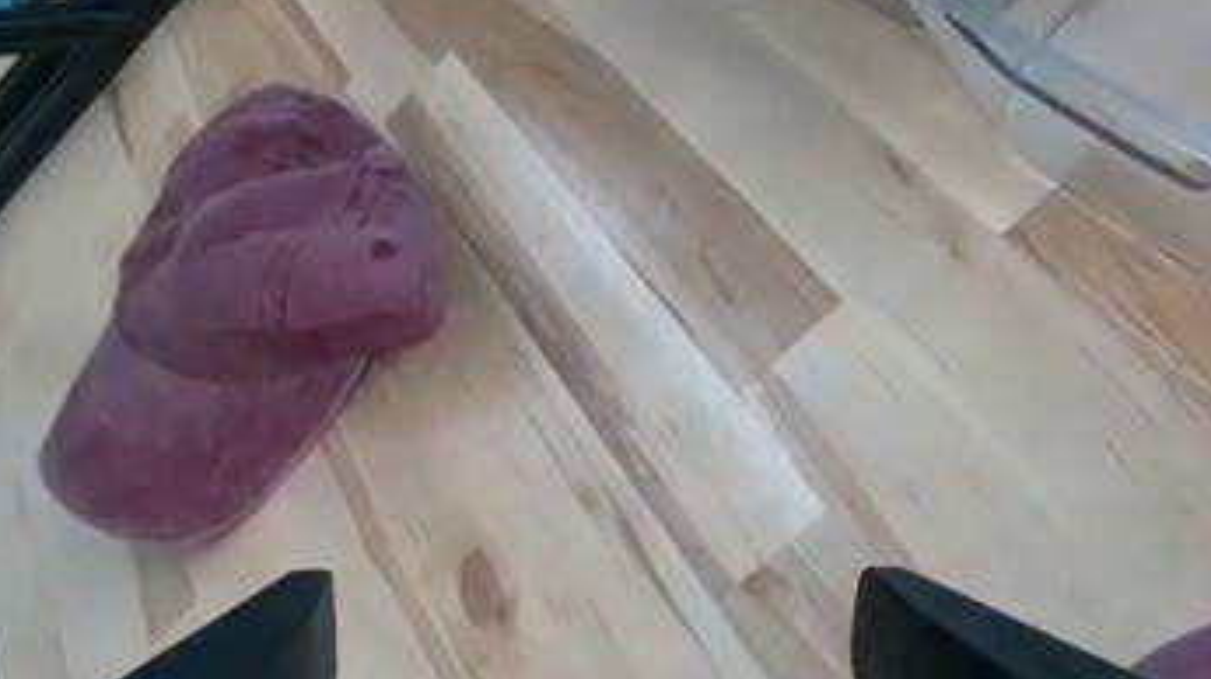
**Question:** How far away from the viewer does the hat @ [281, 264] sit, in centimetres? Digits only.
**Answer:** 42

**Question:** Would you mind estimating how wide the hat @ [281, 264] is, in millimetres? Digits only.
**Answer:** 116

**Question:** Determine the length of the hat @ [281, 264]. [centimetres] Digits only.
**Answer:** 20

